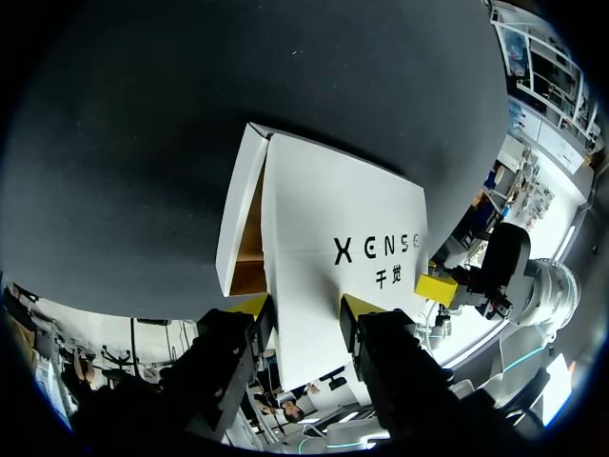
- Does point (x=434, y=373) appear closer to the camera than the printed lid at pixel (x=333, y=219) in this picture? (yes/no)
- yes
